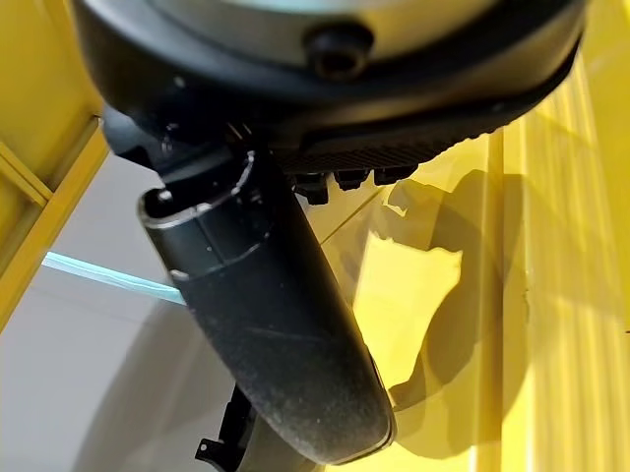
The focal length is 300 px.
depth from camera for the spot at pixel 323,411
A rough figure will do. 0.07 meters
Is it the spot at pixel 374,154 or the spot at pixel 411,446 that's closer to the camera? the spot at pixel 374,154
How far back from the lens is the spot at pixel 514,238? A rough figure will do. 0.10 meters
